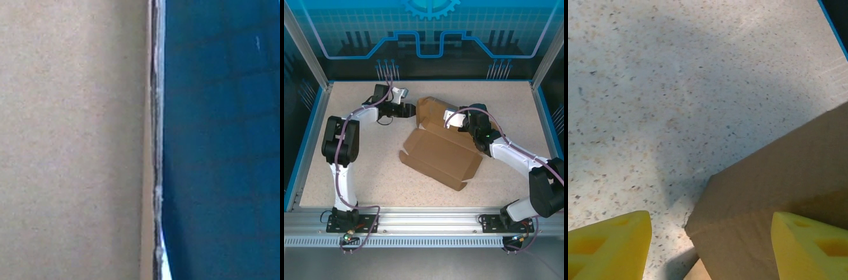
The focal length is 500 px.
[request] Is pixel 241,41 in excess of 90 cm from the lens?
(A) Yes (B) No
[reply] (B)
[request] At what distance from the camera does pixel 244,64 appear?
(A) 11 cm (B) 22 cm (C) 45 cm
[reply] (C)
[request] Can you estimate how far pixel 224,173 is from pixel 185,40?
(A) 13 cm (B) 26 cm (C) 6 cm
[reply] (A)
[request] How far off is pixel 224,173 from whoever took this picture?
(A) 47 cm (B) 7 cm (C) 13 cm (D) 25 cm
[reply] (A)
